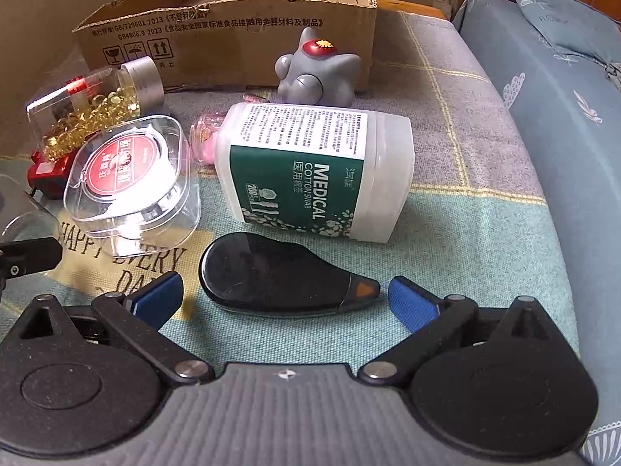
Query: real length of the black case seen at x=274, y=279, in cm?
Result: 8.4
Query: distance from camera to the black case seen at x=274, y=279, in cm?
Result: 14.3
